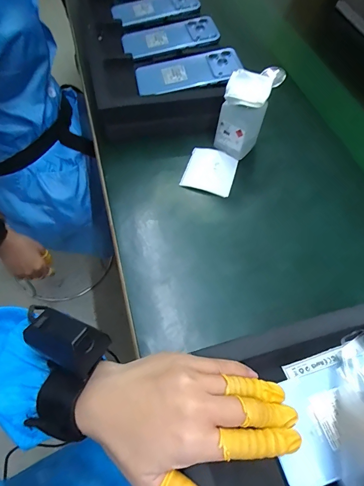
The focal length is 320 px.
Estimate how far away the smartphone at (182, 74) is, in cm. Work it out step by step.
Opposite edges: (136, 84), (241, 62)
Actual size across the view ~ 16.9 cm
Size in pixels = sqrt((241 - 136)**2 + (84 - 62)**2) = 107 px
Distance = focal length * actual size / size in pixels = 320 * 16.9 / 107 = 50.5 cm
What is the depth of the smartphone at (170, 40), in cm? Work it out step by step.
Opposite edges: (123, 50), (217, 27)
Actual size across the view ~ 16.7 cm
Size in pixels = sqrt((217 - 123)**2 + (50 - 27)**2) = 97 px
Distance = focal length * actual size / size in pixels = 320 * 16.7 / 97 = 55.1 cm
